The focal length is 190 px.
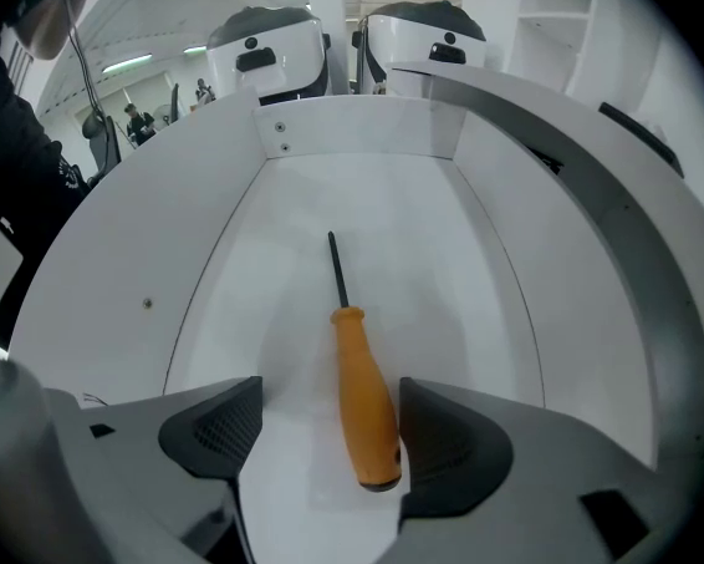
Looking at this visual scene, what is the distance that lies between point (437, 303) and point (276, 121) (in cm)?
28.8

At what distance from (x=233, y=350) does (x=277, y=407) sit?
0.05 m

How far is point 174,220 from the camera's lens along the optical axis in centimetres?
10.9

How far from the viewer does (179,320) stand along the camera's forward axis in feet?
0.38

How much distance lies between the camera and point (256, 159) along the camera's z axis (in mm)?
215

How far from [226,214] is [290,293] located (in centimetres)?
12.7

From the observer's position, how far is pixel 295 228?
16.5cm

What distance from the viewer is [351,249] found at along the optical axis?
15.1cm

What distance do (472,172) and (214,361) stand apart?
316 millimetres

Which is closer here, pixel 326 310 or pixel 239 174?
pixel 326 310

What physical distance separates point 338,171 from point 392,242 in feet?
0.41

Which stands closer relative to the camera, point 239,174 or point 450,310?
point 450,310

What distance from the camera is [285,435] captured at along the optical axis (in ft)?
0.28

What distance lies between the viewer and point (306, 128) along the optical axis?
0.683ft

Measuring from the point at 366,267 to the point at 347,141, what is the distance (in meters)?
0.20

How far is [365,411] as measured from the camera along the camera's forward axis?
0.08 m

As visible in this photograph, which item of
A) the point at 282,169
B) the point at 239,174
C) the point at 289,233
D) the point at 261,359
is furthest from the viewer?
the point at 282,169

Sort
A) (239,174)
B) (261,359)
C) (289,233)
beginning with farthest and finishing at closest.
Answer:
(239,174) > (289,233) > (261,359)

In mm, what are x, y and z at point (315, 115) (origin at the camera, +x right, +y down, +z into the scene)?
(-43, -215, 195)

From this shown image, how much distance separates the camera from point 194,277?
0.438ft

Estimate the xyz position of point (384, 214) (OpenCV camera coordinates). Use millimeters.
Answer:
(31, -63, 171)

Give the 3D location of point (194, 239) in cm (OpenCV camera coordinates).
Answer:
(-13.7, -3.9, 13.1)

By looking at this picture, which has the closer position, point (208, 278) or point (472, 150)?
point (208, 278)
